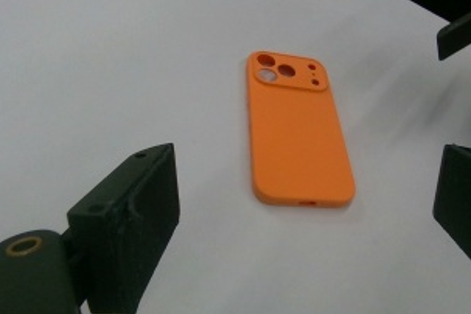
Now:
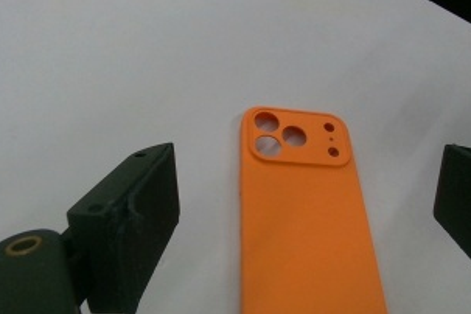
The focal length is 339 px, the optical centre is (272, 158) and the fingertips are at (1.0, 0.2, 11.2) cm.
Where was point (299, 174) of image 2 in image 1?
[291, 94]
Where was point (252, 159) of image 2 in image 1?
[256, 82]
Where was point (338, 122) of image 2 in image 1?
[318, 64]
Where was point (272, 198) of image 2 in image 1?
[272, 106]
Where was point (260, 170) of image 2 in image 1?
[262, 89]
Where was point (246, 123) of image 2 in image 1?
[251, 60]
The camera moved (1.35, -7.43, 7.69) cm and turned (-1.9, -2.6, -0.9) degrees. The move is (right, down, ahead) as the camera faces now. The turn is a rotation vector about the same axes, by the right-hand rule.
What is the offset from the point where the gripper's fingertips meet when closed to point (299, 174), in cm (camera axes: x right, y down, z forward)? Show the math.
Same point in image 1: (291, 94)
Lens distortion: small
Without the rotation = (291, 94) rotated by (1.9, 2.6, 0.9) degrees = (308, 82)
Disparity in y = 82 - 174 = -92 px
Pixels from centre = 82 - 158 = -76 px
Depth = (focal length · move down - pixels from centre · move ahead) / disparity = (339 · (-7.43) - (-76) · 7.69) / (-92) = (-2518.77 - (-584.44)) / (-92) = -1934.33 / (-92) = 21.0 cm
Right of the camera = (x - centre x) · depth / focal length = (299 - 272) · 21.0 / 339 = 1.7 cm
Down from the camera = (y - centre y) · depth / focal length = (174 - 158) · 21.0 / 339 = 1.0 cm
From the fingertips = (right, down, depth) - fingertips = (1.7, 1.0, 21.0) - (1.0, 0.2, 11.2) = (0.7, 0.8, 9.8) cm
Is that point where the fingertips would close? no
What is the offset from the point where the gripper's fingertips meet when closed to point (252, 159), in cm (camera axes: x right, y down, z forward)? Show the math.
Same point in image 1: (256, 82)
Lens distortion: small
Without the rotation = (256, 82) rotated by (1.9, 2.6, 0.9) degrees = (273, 70)
Disparity in y = 70 - 159 = -89 px
Pixels from centre = 70 - 158 = -88 px
Depth = (focal length · move down - pixels from centre · move ahead) / disparity = (339 · (-7.43) - (-88) · 7.69) / (-89) = (-2518.77 - (-676.72)) / (-89) = -1842.05 / (-89) = 20.7 cm
Right of the camera = (x - centre x) · depth / focal length = (252 - 272) · 20.7 / 339 = -1.2 cm
Down from the camera = (y - centre y) · depth / focal length = (159 - 158) · 20.7 / 339 = 0.1 cm
From the fingertips = (right, down, depth) - fingertips = (-1.2, 0.1, 20.7) - (1.0, 0.2, 11.2) = (-2.2, -0.1, 9.5) cm
Is that point where the fingertips would close? no
